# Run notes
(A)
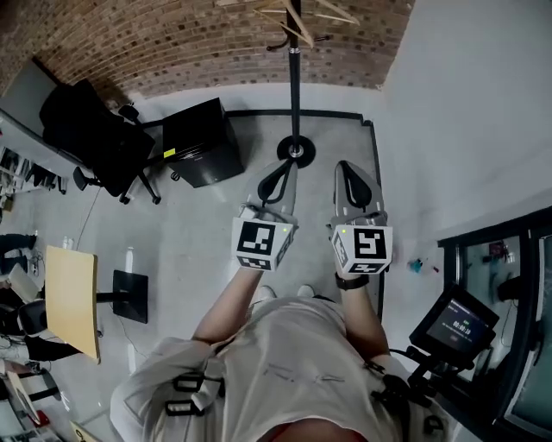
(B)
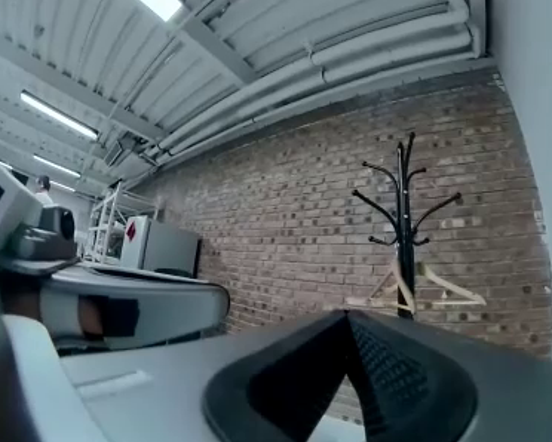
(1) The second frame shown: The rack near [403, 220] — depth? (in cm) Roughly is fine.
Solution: About 66 cm
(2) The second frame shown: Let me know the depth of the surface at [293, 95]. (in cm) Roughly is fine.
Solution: About 149 cm
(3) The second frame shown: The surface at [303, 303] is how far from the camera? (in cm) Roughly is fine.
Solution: About 133 cm
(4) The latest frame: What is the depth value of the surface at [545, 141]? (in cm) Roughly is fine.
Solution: About 45 cm
